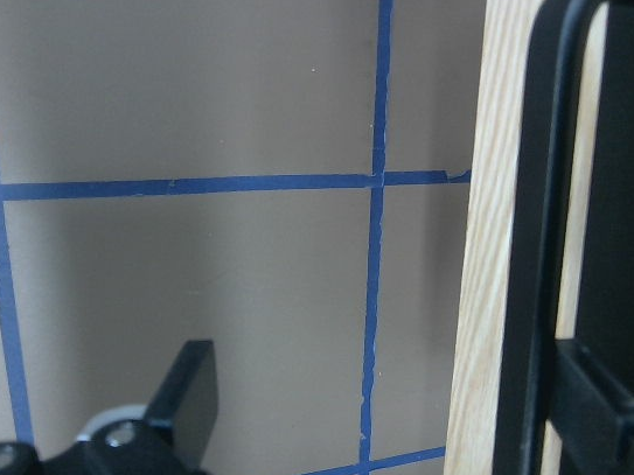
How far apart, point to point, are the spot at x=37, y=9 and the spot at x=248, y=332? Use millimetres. 234 mm.
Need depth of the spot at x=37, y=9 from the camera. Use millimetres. 300 mm.
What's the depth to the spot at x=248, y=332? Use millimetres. 387 mm.
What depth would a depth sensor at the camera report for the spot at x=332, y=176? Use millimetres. 371 mm.
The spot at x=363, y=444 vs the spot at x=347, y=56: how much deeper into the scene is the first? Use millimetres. 89 mm.
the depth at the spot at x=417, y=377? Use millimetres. 436 mm.
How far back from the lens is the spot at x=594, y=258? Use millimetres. 147 mm.
